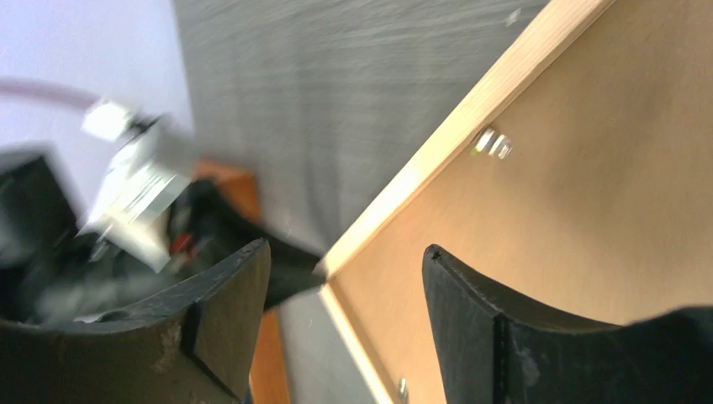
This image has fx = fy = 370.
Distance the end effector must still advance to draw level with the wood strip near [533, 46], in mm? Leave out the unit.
58
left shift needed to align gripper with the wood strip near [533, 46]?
no
